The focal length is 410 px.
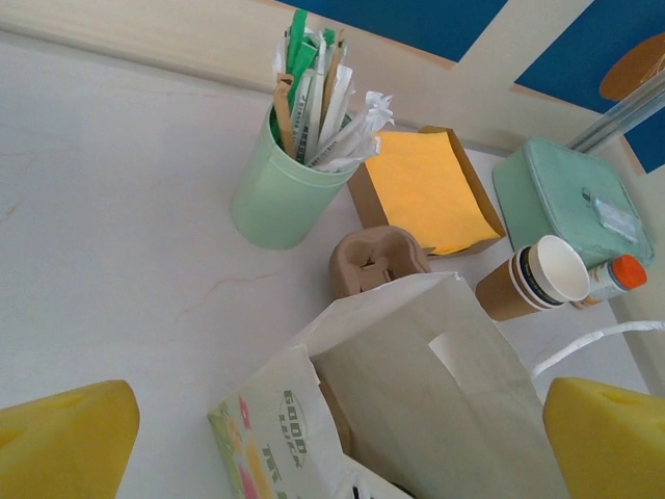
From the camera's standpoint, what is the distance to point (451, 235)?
590 millimetres

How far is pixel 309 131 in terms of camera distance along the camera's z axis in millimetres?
393

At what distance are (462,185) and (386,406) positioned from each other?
0.426 m

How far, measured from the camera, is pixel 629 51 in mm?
675

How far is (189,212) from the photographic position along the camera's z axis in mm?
476

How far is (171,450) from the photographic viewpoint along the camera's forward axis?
1.182 ft

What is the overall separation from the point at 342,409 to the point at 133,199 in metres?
0.319

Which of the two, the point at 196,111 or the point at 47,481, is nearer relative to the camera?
the point at 47,481

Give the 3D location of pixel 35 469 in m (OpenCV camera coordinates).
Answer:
(-0.048, 0.035, 0.065)

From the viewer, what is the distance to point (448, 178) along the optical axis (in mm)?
645

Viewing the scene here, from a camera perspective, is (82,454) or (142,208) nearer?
(82,454)

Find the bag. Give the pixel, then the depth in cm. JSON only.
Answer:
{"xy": [457, 395], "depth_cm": 26.4}

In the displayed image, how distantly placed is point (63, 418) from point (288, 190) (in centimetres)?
33.8

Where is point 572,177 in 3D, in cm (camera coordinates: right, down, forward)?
(42.3, -12.7, 71.8)

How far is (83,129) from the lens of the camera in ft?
1.535

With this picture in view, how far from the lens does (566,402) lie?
0.282 ft

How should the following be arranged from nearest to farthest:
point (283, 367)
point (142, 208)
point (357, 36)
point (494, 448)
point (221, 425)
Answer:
1. point (283, 367)
2. point (494, 448)
3. point (221, 425)
4. point (142, 208)
5. point (357, 36)

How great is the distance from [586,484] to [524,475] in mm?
188
